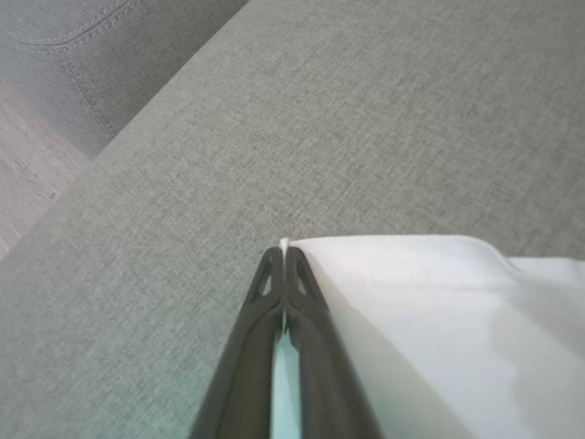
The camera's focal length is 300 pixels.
<question>Using depth, how far is the spot at pixel [280, 228] from the spot at pixel [505, 156] (cm)? Round it. Tell me briefly.</question>
<answer>~8 centimetres</answer>
<question>distance from camera to the spot at pixel [505, 156] (cm)? Round it. Tell me briefly.</question>
<answer>Roughly 10 centimetres from the viewpoint.</answer>
<question>Compare the depth of the spot at pixel [323, 32] and the spot at pixel [496, 162]; which is closer to the camera? Tell me briefly.</question>
<answer>The nearer one is the spot at pixel [496, 162].</answer>
<question>How far into the scene is the spot at pixel [349, 94], counting from the camera (cm)? Round it. Tell me briefly.</question>
<answer>Roughly 12 centimetres.</answer>
<question>What's the z-distance of the spot at pixel [280, 228] from the camera (cm)? Round it. Tell me briefly.</question>
<answer>I'd estimate 11 centimetres.</answer>
<question>From the camera, how far is the spot at pixel [458, 115] (cm)? Round it. Tell me briefly.</question>
<answer>It's 11 centimetres away.</answer>
<question>Is the spot at pixel [401, 160] nearer than 6 centimetres to the camera or not? Answer yes or no.</question>
<answer>no</answer>
<question>How far is the spot at pixel [458, 115] to the spot at pixel [323, 32] (cm)? Round it. Tell me briefly.</question>
<answer>Roughly 7 centimetres.</answer>
